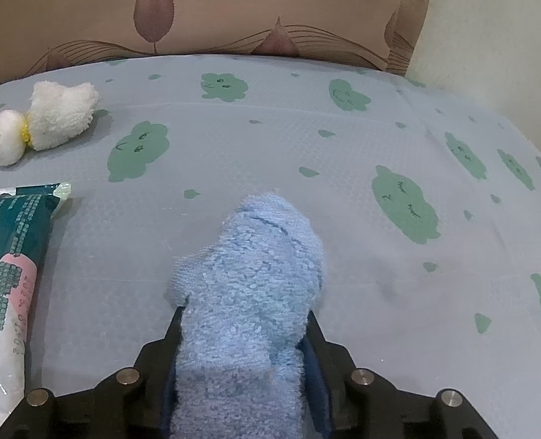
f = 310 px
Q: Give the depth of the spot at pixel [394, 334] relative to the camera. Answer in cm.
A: 12.4 centimeters.
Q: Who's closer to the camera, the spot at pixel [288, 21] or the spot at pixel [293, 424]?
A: The spot at pixel [293, 424].
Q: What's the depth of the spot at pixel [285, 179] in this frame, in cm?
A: 18.7 centimeters.
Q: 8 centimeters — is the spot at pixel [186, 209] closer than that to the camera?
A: No.
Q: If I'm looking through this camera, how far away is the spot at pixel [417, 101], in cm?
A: 31.4 centimeters.
